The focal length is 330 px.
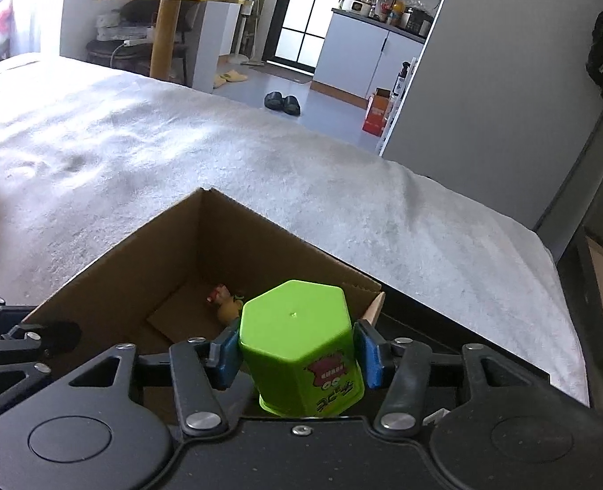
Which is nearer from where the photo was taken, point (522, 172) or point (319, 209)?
point (319, 209)

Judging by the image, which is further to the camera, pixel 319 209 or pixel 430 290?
pixel 319 209

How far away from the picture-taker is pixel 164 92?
0.647 metres

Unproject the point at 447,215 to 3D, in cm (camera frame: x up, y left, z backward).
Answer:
(5.1, -25.2, -52.9)

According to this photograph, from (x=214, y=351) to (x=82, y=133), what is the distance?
53.6cm

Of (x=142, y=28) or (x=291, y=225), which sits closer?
(x=291, y=225)

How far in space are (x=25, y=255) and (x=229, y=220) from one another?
0.224m

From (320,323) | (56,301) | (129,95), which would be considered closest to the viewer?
(320,323)

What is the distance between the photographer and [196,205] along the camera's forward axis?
0.754 ft

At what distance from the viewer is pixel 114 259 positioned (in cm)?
17.0

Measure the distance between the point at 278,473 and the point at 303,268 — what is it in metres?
0.181

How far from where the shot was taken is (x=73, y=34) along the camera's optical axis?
104.7 cm

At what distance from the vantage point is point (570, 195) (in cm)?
117.7

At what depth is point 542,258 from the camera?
504 millimetres

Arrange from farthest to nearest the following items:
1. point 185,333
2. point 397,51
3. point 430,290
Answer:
point 397,51, point 430,290, point 185,333

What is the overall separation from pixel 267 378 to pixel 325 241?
0.295m

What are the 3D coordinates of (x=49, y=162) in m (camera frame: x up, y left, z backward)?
(0.121, 0.365, -0.365)

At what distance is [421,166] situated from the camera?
147.7 cm

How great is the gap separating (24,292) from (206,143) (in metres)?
0.375

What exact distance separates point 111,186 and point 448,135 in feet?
4.625

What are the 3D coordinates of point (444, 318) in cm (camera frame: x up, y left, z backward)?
(-7.0, -13.7, -29.0)

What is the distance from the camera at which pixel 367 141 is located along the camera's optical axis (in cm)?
194.3

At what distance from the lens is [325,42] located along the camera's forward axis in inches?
90.14
